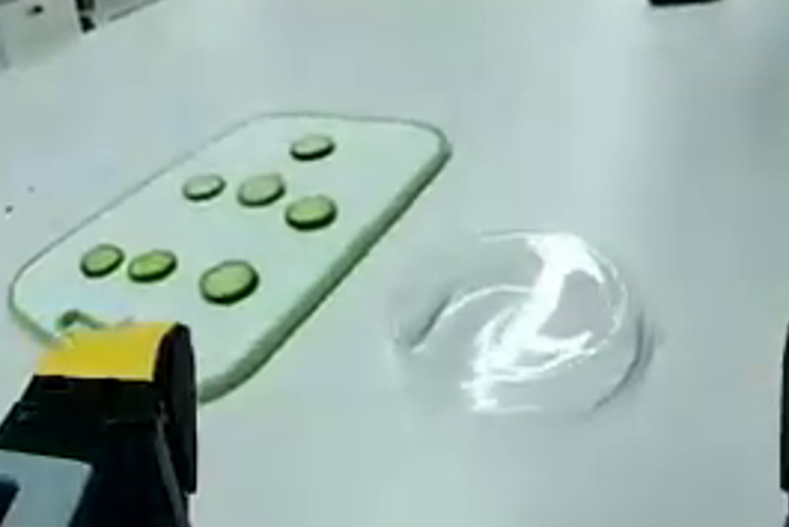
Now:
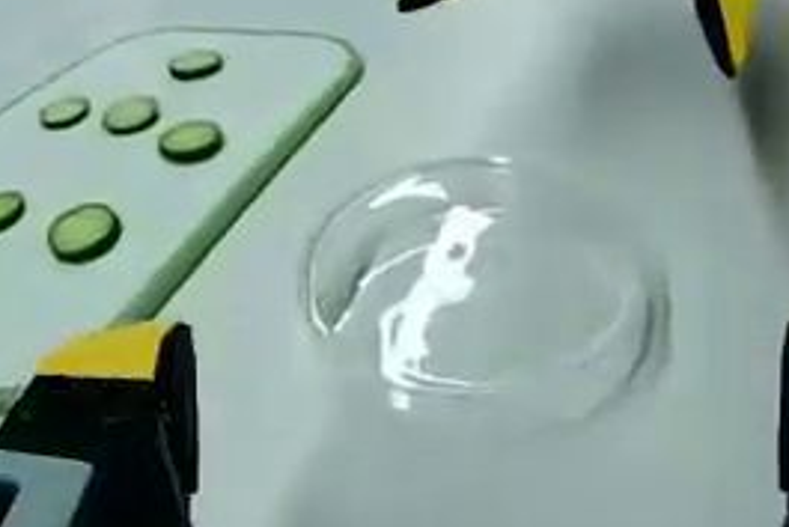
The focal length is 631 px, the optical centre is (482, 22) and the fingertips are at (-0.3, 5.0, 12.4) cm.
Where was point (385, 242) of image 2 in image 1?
[461, 285]
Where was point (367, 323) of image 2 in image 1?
[445, 349]
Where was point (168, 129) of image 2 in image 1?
[292, 203]
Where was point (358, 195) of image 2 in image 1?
[440, 250]
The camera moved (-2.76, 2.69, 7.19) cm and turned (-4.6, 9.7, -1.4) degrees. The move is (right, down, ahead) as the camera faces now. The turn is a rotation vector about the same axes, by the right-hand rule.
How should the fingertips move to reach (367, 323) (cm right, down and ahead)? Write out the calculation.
Same point in image 1: (445, 349)
Lens distortion: too large to triangulate
Depth by eye ~ 17.2 cm
Right of the camera ~ -3.5 cm
Down from the camera ~ 9.0 cm
From the fingertips = (right, down, depth) - fingertips = (-3.5, 9.0, 17.2) - (-0.3, 5.0, 12.4) = (-3.2, 4.0, 4.8) cm
Between the fingers? no
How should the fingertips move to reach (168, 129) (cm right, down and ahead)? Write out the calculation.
Same point in image 1: (292, 203)
Lens distortion: too large to triangulate
Depth by eye ~ 26.5 cm
Right of the camera ~ -14.6 cm
Down from the camera ~ 5.0 cm
From the fingertips = (right, down, depth) - fingertips = (-14.6, 5.0, 26.5) - (-0.3, 5.0, 12.4) = (-14.3, 0.0, 14.1) cm
Between the fingers? no
